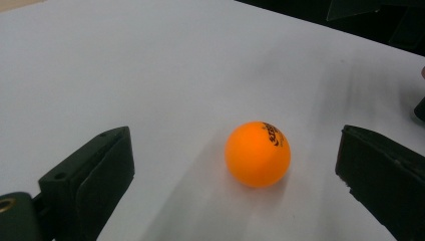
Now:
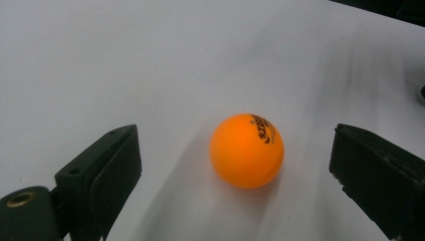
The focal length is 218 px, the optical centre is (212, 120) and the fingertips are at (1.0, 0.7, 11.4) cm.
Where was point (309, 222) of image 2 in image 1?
[313, 221]
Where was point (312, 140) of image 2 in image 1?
[315, 148]
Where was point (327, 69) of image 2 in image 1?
[328, 88]
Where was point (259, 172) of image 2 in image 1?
[269, 170]
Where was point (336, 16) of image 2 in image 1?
[336, 42]
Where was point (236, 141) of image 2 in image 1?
[250, 143]
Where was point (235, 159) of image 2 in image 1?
[248, 158]
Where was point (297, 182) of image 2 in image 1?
[302, 185]
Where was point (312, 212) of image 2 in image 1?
[316, 212]
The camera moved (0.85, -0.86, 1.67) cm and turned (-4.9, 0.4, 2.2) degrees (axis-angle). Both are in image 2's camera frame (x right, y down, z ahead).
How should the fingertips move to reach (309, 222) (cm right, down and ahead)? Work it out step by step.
Match in image 1: (313, 221)
Lens distortion: small
Corrected for the turn = (313, 221) rotated by (4.9, -0.4, -2.2) degrees = (311, 195)
Disparity in y = 195 - 222 = -27 px
Pixels from centre = 195 - 120 = 75 px
Depth = (focal length · move down - pixels from centre · move ahead) / disparity = (218 · (-0.86) - 75 · 1.67) / (-27) = (-187.48 - 125.25) / (-27) = -312.73 / (-27) = 11.6 cm
Right of the camera = (x - centre x) · depth / focal length = (309 - 212) · 11.6 / 218 = 5.2 cm
Down from the camera = (y - centre y) · depth / focal length = (222 - 120) · 11.6 / 218 = 5.4 cm
Offset = (right, down, depth) - fingertips = (5.2, 5.4, 11.6) - (1.0, 0.7, 11.4) = (4.2, 4.7, 0.2) cm
Would the fingertips close on that exact spot? no
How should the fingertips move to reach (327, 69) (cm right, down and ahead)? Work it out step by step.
Match in image 1: (328, 88)
Lens distortion: small
Corrected for the turn = (328, 88) rotated by (4.9, -0.4, -2.2) degrees = (326, 64)
Disparity in y = 64 - 69 = -5 px, too small to triangulate
Depth ≈ 20.2 cm
Right of the camera = (x - centre x) · depth / focal length = (327 - 212) · 20.2 / 218 = 10.7 cm
Down from the camera = (y - centre y) · depth / focal length = (69 - 120) · 20.2 / 218 = -4.7 cm
Offset = (right, down, depth) - fingertips = (10.7, -4.7, 20.2) - (1.0, 0.7, 11.4) = (9.7, -5.4, 8.8) cm
Would the fingertips close on that exact spot? no
